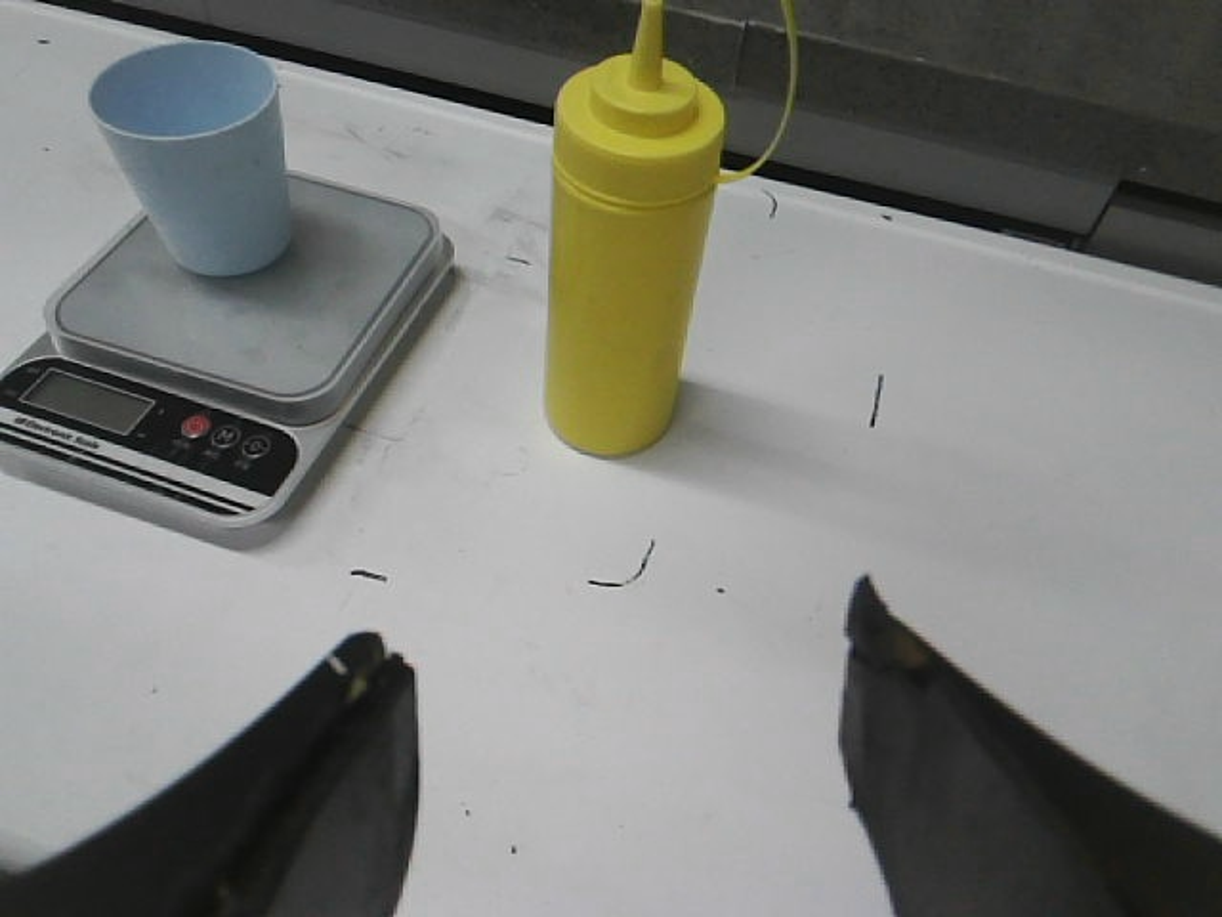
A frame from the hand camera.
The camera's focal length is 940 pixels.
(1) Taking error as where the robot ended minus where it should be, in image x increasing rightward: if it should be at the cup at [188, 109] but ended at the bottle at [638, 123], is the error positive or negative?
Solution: positive
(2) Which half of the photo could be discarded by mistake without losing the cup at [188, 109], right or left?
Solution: right
